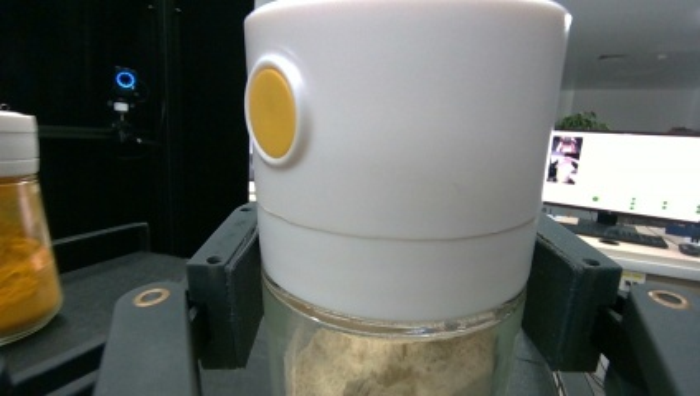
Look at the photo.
> What distance is the round yellow button at [273, 114] from the camera at (m)? Just the number.
0.06
> What distance is the spot at pixel [108, 159] from the camera at (m)? Just the number.
1.29
> What distance is the spot at pixel [190, 65] from the camera at (m)? Just the number.
1.31
> What distance is the spot at pixel [236, 198] from the camera at (m)? Just the number.
1.31
> What distance is the spot at pixel [633, 154] from the camera at (m)? Just the number.
1.44
> What distance is the spot at pixel [638, 142] from the camera at (m)? Just the number.
1.43
> how about the spot at pixel [83, 164], is it farther than 2 meters from the camera
No.
> Where along the depth axis is the spot at pixel [454, 84], counting from the camera (m)? Just the number.
0.05
